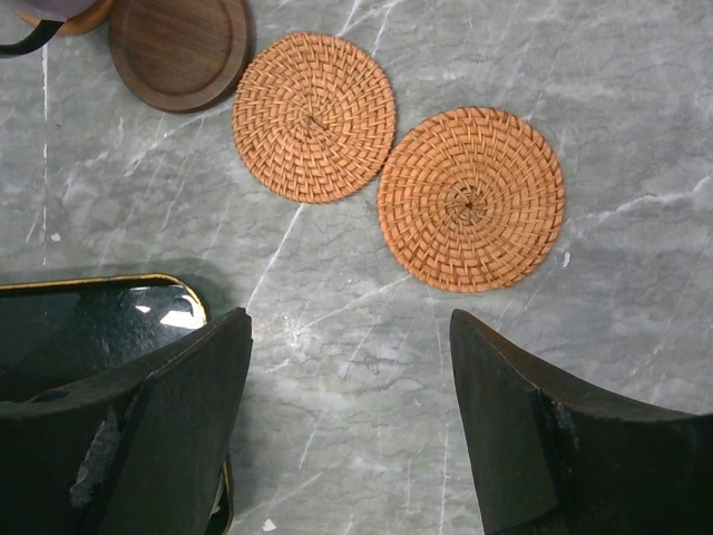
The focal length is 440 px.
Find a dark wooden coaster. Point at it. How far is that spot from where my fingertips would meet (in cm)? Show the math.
Where the fingertips would meet: pixel (349, 320), depth ≈ 14.9 cm
Dark wooden coaster: pixel (178, 50), depth ≈ 26.1 cm
Ahead = object depth − fingertip depth = 26.1 − 14.9 = 11.2 cm
Right of the fingertips ≈ -10.7 cm
Down from the fingertips ≈ -14.8 cm
Total distance = √(ahead² + right² + down²) = √(11.2² + (-10.7)² + (-14.8)²) = 21.4 cm
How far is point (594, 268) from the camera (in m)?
0.255
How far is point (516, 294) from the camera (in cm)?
26.2
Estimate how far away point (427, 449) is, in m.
0.280
